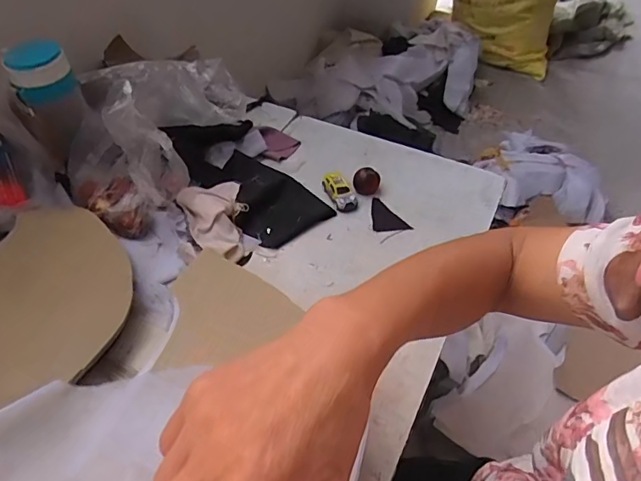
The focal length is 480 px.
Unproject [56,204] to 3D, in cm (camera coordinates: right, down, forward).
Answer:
(-32.7, -4.4, 59.4)

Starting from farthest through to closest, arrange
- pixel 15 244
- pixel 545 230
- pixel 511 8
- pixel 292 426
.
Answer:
pixel 511 8 → pixel 15 244 → pixel 545 230 → pixel 292 426

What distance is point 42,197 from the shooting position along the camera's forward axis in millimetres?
589

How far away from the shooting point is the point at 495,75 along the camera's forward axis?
164.4 cm

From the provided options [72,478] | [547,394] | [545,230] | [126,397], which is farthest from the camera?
[547,394]

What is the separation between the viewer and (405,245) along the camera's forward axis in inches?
23.06

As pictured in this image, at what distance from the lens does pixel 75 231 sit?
0.500 metres

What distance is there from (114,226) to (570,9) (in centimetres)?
178.5

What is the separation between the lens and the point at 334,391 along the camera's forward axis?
8.25 inches

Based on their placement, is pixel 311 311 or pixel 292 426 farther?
pixel 311 311

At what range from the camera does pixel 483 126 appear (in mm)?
1473

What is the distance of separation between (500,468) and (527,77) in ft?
5.026

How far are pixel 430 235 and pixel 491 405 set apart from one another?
1.301ft

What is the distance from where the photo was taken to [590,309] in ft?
0.961

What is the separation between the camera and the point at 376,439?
425 millimetres

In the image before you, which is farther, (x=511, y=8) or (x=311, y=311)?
(x=511, y=8)

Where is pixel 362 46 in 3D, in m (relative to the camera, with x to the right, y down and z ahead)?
(0.133, -0.615, 1.517)

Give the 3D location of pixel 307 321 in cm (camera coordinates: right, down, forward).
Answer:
(-0.7, 4.1, 24.2)

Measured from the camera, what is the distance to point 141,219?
0.566m

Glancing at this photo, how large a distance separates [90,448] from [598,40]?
2.046m

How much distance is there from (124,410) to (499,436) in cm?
70.1

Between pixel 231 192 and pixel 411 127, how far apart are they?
77.6 cm

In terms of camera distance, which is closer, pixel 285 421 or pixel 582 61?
pixel 285 421
